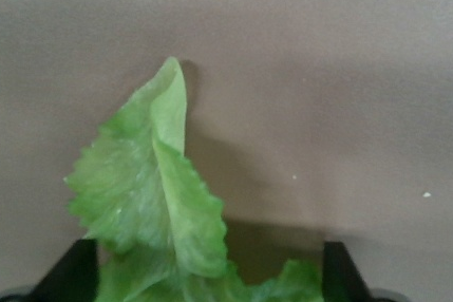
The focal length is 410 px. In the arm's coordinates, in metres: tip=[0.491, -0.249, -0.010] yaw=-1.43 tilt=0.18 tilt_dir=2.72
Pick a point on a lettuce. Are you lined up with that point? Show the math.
Lettuce: at (172, 298)
Going straight down, the gripper lands at: (213, 253)
Gap right in the image: about -0.010 m
Gap up in the image: about -0.001 m
Image right, in the arm's axes = (cos(yaw), sin(yaw)) = (cos(-1.43), sin(-1.43)) = (0.140, -0.990)
Image up, in the arm's axes = (-sin(yaw), cos(yaw)) = (0.990, 0.140)
Move = gap right * image right + gap up * image up = -0.010 * (0.140, -0.990) + (-0.001) * (0.990, 0.140) = (-0.002, 0.010) m
New position = tip + move = (0.491, -0.249) + (-0.002, 0.010) = (0.489, -0.239) m
Distance to move = sqrt((-0.002)^2 + 0.010^2) = 0.010 m
Lined up (within 0.02 m)? 0.010 < 0.02, so yes
